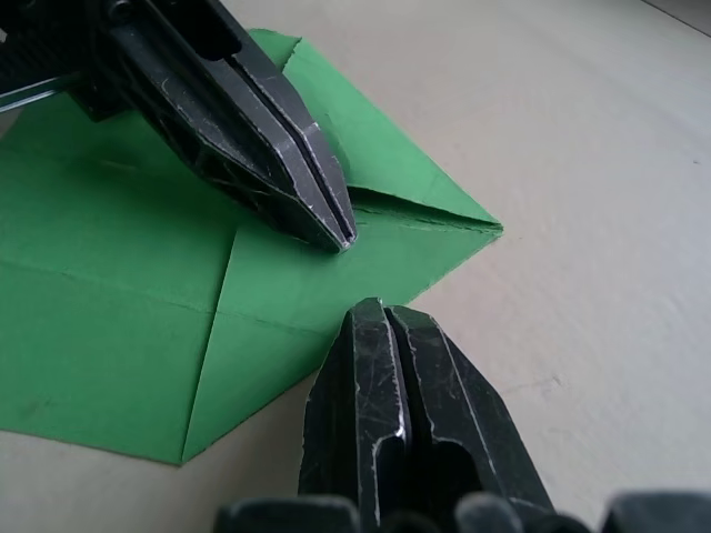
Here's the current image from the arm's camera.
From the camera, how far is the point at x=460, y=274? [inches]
~5in.
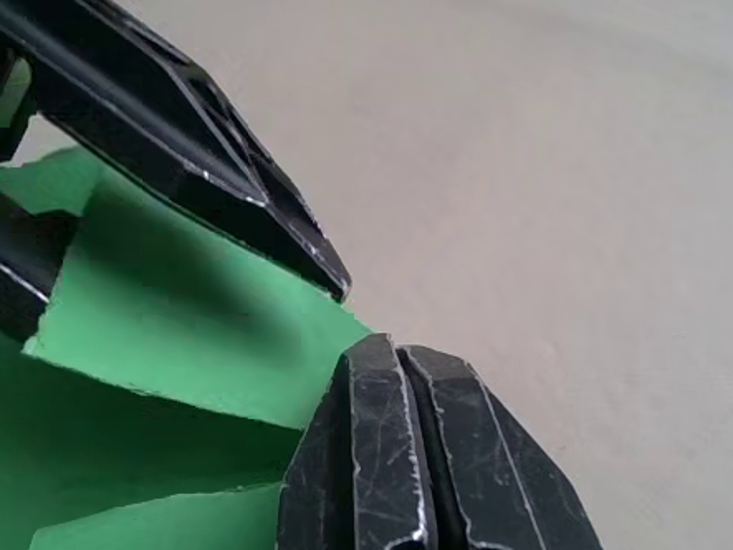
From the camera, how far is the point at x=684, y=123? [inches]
~5in.
